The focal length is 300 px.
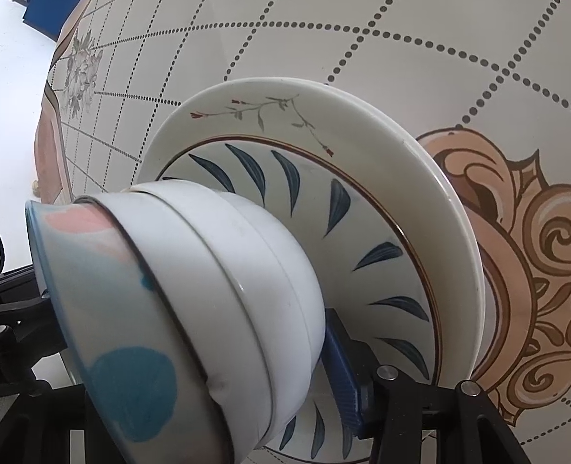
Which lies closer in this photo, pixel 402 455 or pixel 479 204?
pixel 402 455

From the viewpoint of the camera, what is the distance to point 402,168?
7.7 centimetres

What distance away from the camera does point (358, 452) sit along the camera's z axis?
11.3cm

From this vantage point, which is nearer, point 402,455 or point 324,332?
point 402,455

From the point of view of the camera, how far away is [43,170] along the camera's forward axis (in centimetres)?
50.4

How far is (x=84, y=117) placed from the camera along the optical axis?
29.5 cm

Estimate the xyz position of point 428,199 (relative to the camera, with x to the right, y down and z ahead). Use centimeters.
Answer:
(4.0, -0.9, 7.5)

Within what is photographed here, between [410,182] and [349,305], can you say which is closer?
[410,182]

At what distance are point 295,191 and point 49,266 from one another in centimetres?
9.2

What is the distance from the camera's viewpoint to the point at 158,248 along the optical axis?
6.0cm

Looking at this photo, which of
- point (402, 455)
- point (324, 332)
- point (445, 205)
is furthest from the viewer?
point (324, 332)

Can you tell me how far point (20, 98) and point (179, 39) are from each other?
797mm

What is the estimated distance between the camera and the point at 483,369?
111mm

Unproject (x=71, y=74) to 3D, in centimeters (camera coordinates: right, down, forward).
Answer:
(-30.8, -24.0, 30.5)

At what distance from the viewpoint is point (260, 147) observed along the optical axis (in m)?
0.108

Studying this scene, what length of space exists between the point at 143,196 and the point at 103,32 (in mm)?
310

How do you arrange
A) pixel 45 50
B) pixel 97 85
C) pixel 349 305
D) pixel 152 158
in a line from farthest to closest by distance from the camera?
pixel 45 50, pixel 97 85, pixel 152 158, pixel 349 305

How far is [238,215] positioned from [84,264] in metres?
0.045

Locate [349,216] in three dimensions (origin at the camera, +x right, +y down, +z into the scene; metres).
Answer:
(0.023, -0.006, 0.106)

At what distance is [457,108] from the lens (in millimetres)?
96

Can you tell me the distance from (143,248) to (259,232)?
0.036 m

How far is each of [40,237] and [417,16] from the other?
0.149 meters

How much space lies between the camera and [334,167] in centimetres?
9.0
